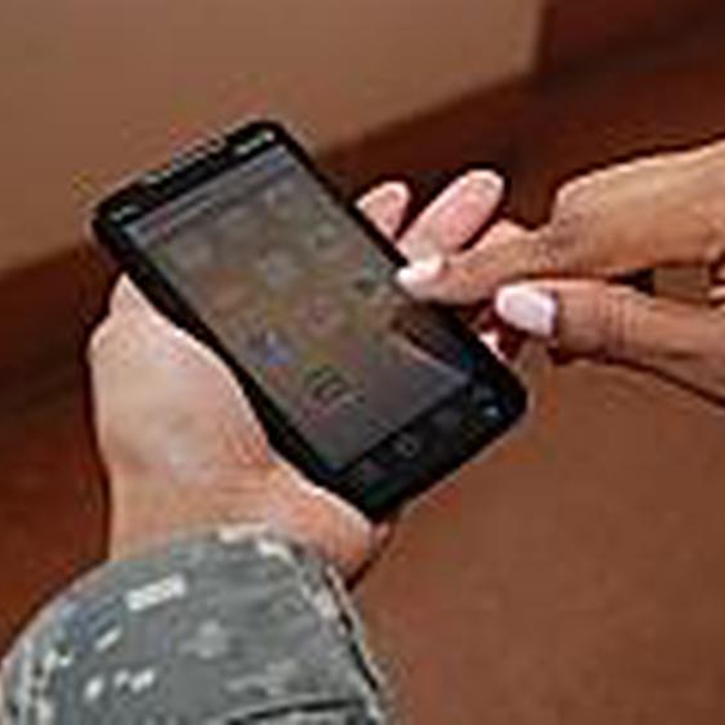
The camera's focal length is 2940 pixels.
the black smartphone at column 312, row 317 long side:
12 cm.
the black smartphone at column 312, row 317 depth value:
83 cm.
the black smartphone at column 312, row 317 est. width:
6 cm.
